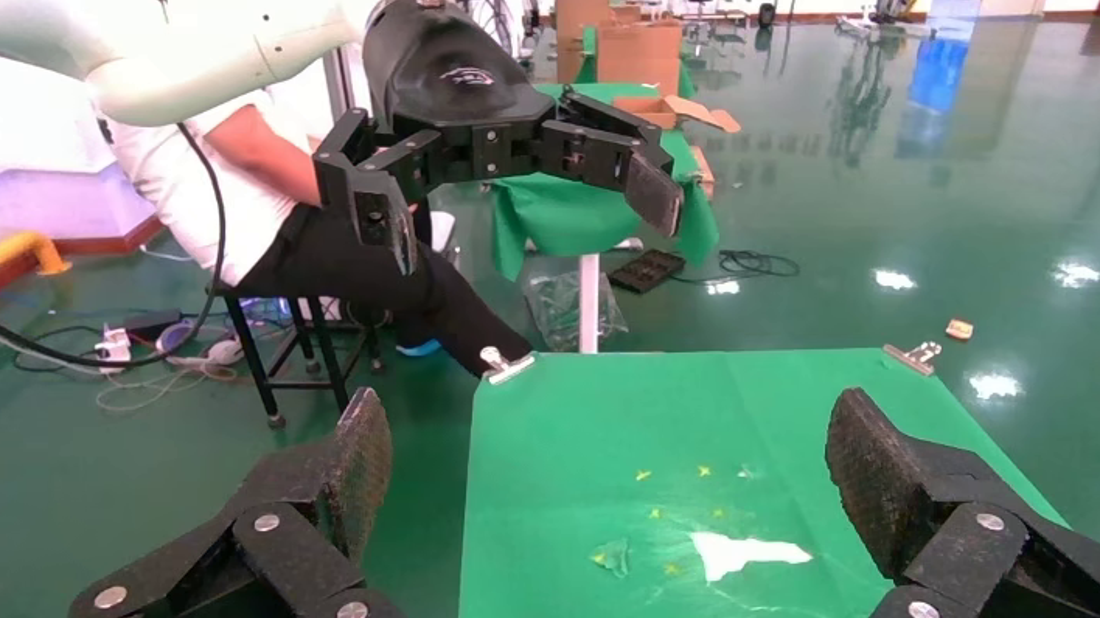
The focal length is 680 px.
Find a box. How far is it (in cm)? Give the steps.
Location: (637, 45)
Edges: (597, 56), (679, 56)
Apparent size = 679 - 597 = 82 px
Physical size: about 43.5 cm
Depth = focal length * physical size / apparent size = 680 * 43.5 / 82 = 360.7 cm
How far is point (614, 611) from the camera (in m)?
0.58
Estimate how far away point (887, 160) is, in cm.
363.8
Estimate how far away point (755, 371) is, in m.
0.87
